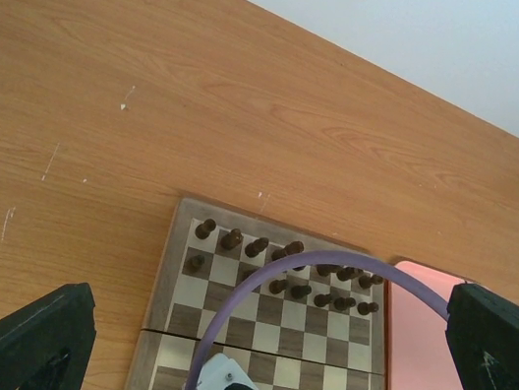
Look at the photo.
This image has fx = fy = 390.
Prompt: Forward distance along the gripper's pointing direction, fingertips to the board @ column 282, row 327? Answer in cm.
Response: I'd say 24.2 cm.

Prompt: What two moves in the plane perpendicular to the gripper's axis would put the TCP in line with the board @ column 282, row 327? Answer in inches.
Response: Move 0.5 in to the right and 10.6 in down.

